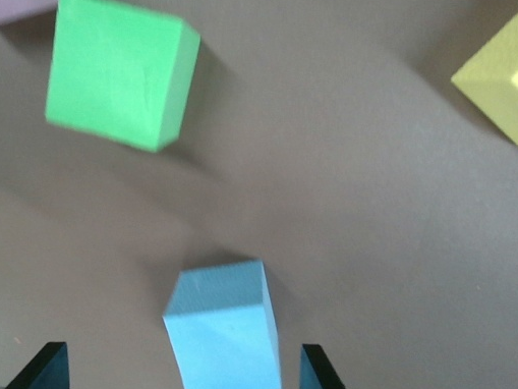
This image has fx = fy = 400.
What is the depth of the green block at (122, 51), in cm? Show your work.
True span ≈ 6.2 cm
Edge pixels: (100, 135), (134, 6)
Apparent span = √((134 − 100)² + (135 − 6)²) = 133 px
Depth = focal length × true span / apparent span = 400 × 6.2 / 133 = 18.6 cm
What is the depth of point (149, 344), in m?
0.310
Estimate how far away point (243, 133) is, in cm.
24.9
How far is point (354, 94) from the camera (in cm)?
23.4
